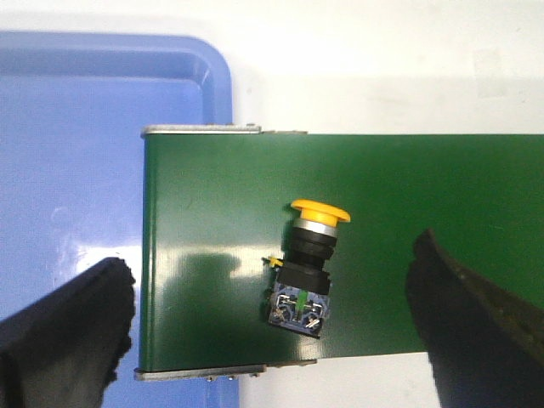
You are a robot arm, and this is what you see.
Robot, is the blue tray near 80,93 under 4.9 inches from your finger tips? No.
